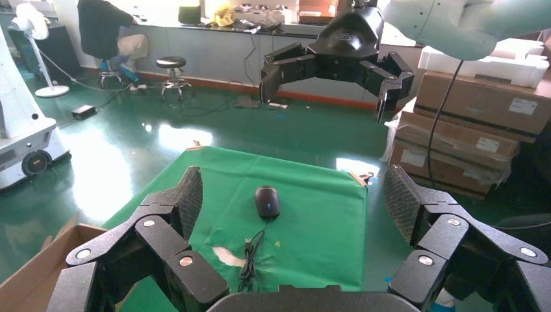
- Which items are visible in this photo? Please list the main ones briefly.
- Computer mouse, green cloth, cardboard boxes, stool, robot grippers
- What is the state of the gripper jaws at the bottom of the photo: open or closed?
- The gripper jaws are open.
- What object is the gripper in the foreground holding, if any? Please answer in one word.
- Nothing
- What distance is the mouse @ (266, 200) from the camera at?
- 2.2 ft
